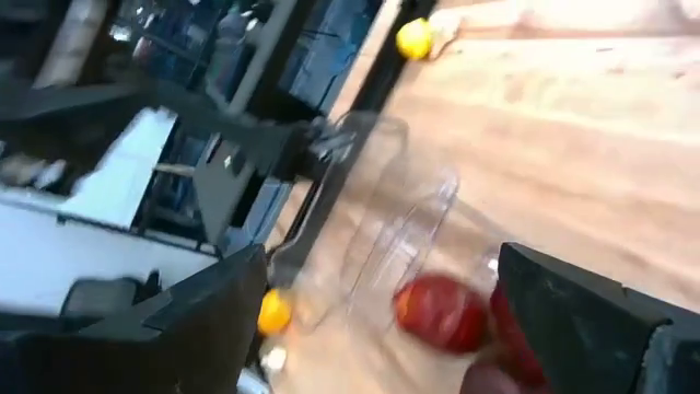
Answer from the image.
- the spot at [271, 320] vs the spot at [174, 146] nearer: the spot at [271, 320]
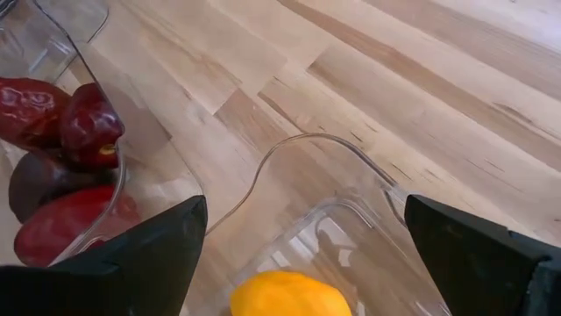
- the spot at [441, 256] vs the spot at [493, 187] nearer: the spot at [441, 256]
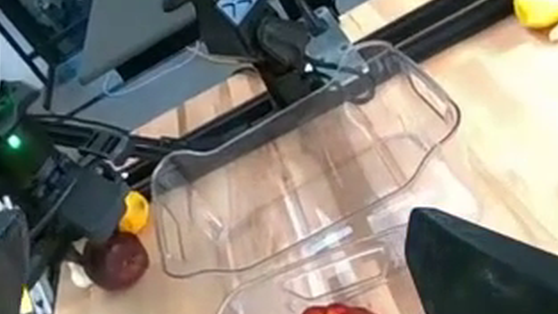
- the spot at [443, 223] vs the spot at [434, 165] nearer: the spot at [443, 223]
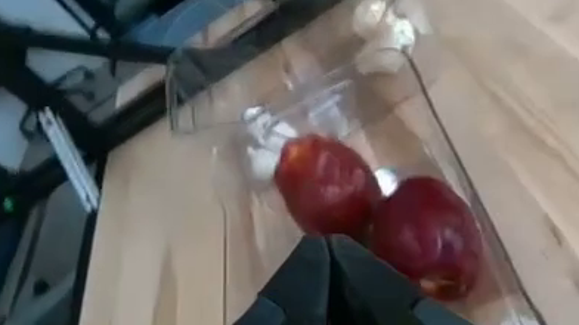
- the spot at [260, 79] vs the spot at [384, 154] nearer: the spot at [384, 154]
